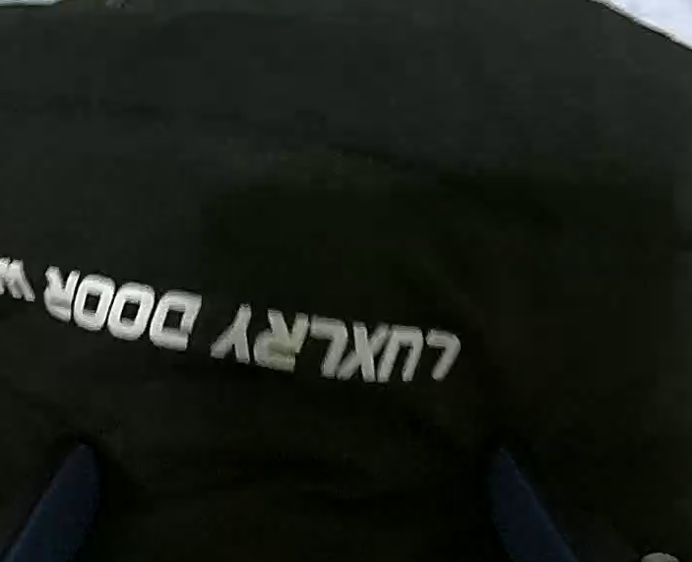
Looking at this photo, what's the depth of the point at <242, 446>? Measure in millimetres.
It's about 114 millimetres away.

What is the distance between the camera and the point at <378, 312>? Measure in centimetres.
I'd say 12 centimetres.

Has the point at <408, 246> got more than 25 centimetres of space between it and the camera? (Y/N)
N

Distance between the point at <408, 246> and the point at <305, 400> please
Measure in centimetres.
Roughly 4 centimetres in a straight line.

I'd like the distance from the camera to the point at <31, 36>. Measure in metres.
0.14 metres.

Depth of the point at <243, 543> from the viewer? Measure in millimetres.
I'd estimate 106 millimetres.

